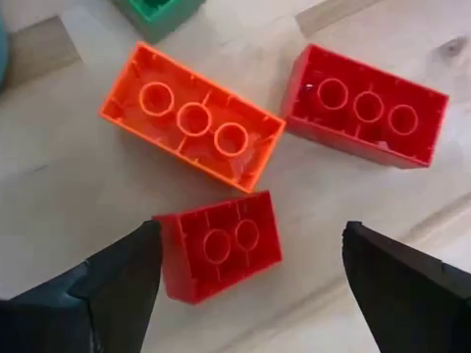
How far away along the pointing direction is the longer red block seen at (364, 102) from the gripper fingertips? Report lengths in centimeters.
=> roughly 4 centimeters
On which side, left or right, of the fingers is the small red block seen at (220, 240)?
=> left
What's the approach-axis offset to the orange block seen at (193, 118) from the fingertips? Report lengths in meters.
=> roughly 0.03 meters
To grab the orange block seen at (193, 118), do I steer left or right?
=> left
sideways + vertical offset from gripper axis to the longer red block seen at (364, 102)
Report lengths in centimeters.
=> right: 5 centimeters / up: 4 centimeters
